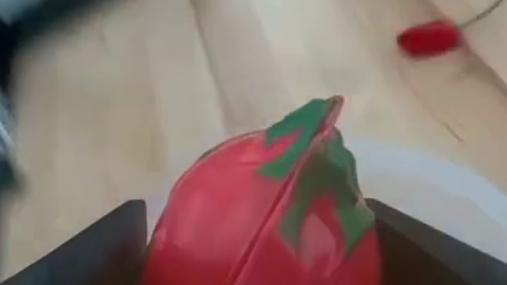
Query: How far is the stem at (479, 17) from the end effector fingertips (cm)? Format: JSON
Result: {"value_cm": 19.8}
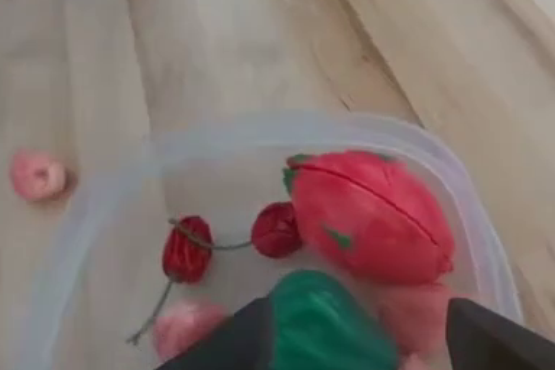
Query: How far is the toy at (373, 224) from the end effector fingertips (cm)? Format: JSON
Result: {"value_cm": 5.6}
